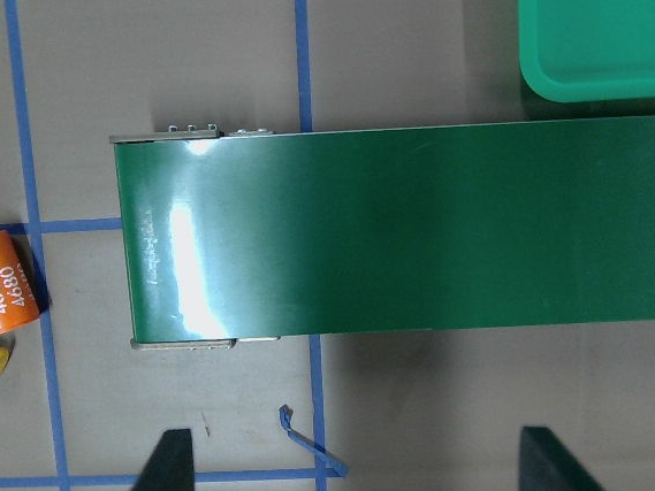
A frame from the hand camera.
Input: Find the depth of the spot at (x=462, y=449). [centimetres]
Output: 49.6 cm
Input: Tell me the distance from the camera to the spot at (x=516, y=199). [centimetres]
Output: 38.8 cm
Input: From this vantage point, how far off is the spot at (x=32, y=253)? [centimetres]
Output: 47.0 cm
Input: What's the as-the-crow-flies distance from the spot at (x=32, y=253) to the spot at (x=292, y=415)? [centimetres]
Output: 27.5 cm
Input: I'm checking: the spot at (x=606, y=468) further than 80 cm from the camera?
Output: No
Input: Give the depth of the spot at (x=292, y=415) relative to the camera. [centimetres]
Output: 49.1 cm
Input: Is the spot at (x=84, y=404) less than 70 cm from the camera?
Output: Yes
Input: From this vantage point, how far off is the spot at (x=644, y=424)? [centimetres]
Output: 49.4 cm
